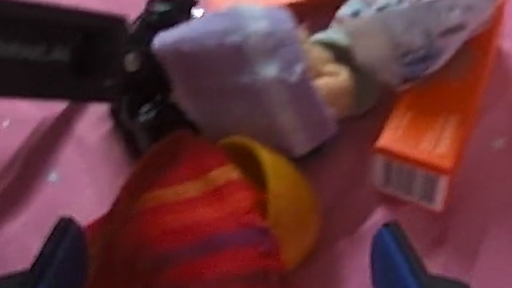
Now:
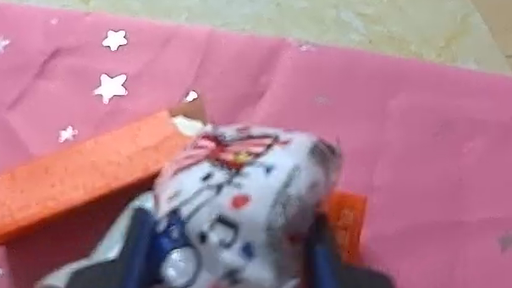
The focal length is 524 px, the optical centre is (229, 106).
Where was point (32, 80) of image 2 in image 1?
out of view
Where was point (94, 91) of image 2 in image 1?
out of view
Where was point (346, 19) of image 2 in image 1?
out of view
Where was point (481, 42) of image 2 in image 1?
out of view
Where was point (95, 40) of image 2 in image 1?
out of view
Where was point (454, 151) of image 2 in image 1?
out of view
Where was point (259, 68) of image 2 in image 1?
out of view
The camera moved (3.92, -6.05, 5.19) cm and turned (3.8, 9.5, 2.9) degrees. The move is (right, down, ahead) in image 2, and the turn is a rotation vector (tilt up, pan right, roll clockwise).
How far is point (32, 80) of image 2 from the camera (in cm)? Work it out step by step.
Same point in image 1: out of view, so can't triangulate
Estimated depth ~ 22.7 cm
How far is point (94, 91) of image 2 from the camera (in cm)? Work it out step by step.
Same point in image 1: out of view, so can't triangulate
Estimated depth ~ 21.9 cm
